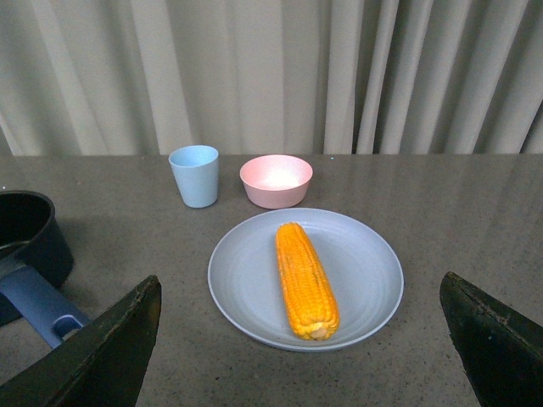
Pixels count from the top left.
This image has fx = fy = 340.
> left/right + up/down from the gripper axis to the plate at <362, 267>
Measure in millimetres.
103 mm to the right; 204 mm down.
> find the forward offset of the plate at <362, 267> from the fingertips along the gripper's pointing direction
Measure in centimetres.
24.9 cm.
